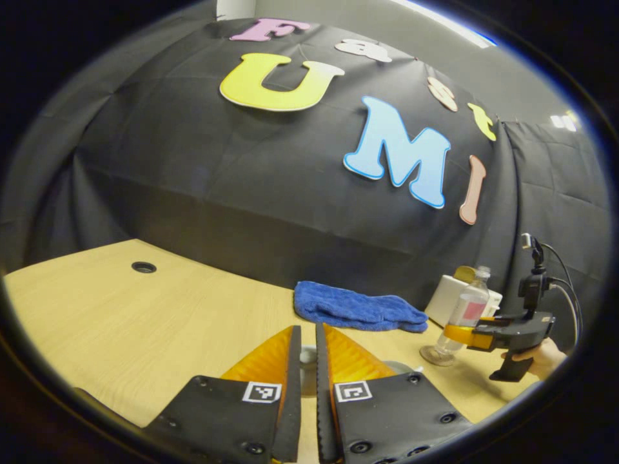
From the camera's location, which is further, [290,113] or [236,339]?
[290,113]

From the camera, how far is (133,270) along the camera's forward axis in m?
0.29

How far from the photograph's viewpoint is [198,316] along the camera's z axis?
258mm

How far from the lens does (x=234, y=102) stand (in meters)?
0.42

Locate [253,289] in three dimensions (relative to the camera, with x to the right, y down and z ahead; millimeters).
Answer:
(-131, 151, 453)

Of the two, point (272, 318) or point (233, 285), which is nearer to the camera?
point (272, 318)

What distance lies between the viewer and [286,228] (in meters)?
0.51

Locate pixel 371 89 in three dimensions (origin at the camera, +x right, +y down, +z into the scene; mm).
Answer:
(214, -552, 518)

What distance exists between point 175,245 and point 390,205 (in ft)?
1.99

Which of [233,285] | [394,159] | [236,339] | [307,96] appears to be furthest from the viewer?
[394,159]

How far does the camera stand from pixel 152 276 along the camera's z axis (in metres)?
0.31

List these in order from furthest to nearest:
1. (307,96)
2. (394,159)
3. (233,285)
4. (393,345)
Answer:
(394,159) → (307,96) → (233,285) → (393,345)

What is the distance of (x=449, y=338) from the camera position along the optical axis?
0.847 feet

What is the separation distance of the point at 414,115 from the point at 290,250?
2.191 feet

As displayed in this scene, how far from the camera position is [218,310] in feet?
0.99

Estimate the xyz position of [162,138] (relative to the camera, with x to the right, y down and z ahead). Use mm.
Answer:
(-398, -294, 399)

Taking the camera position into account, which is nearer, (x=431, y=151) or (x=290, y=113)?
(x=290, y=113)

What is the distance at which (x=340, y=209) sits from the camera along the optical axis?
0.52m

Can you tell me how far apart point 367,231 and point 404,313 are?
0.907ft

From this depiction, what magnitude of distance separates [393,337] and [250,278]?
0.39m

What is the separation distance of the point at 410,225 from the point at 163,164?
0.72 meters

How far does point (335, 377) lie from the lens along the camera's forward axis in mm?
72

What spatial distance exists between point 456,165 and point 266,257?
75.0cm
